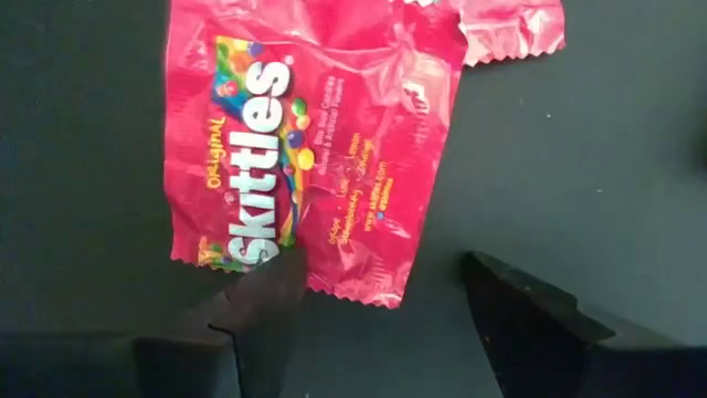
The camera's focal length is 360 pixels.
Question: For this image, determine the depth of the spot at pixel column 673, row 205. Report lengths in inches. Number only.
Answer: 4.3

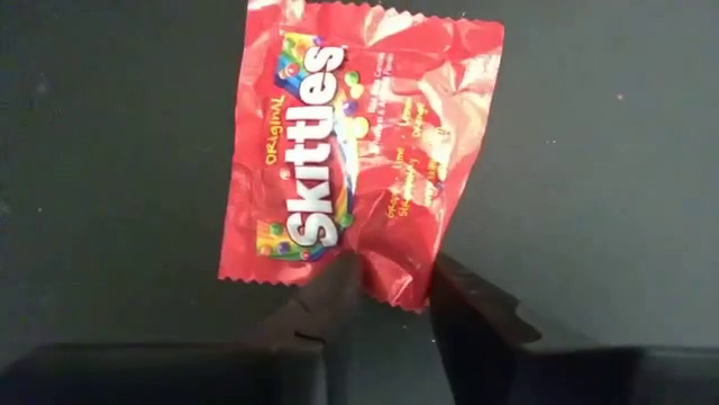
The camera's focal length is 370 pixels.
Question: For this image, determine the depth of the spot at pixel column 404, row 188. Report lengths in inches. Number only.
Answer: 3.8

